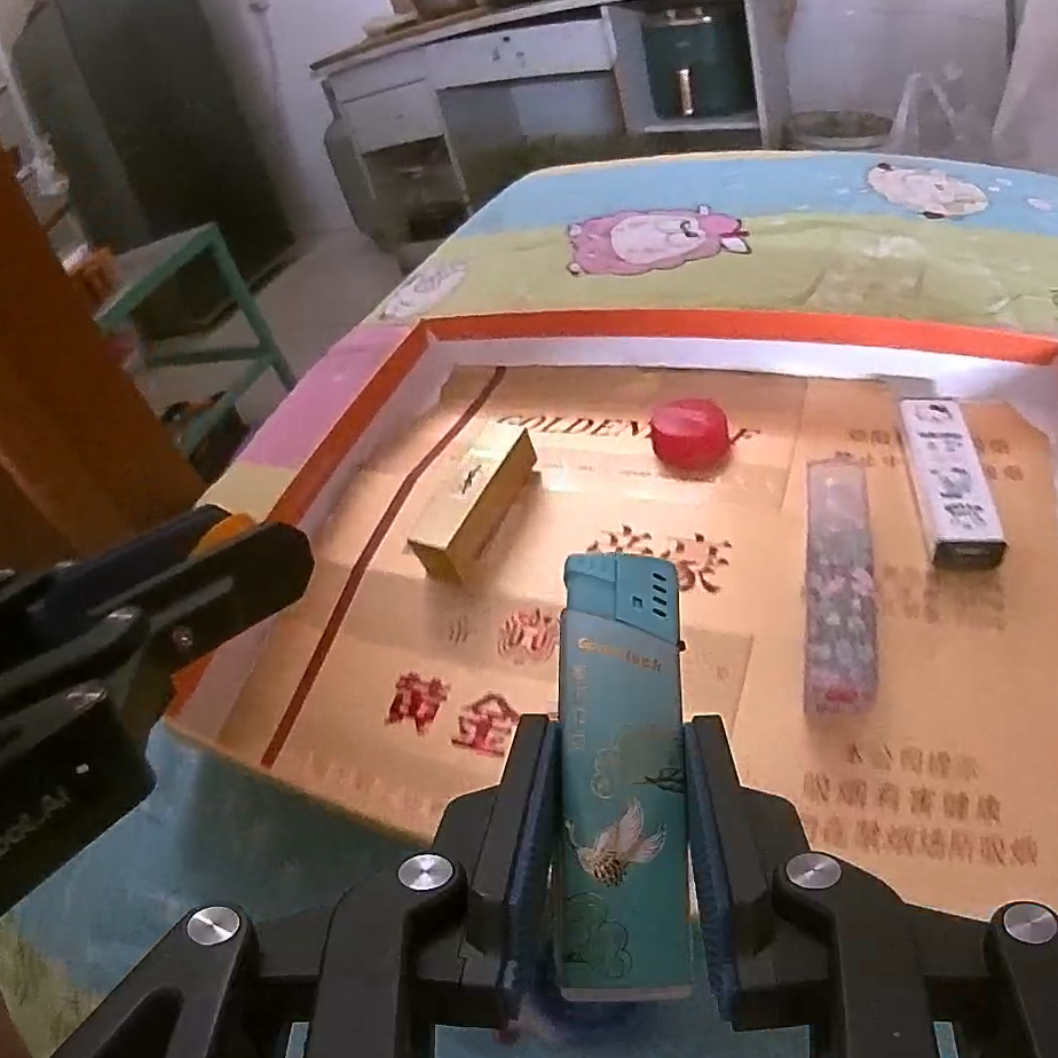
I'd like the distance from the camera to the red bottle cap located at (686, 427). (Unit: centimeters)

26.4 cm

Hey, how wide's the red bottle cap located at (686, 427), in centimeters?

3.0 cm

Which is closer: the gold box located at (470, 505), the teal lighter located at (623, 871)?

the teal lighter

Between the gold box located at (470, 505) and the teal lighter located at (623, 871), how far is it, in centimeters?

16.3 cm

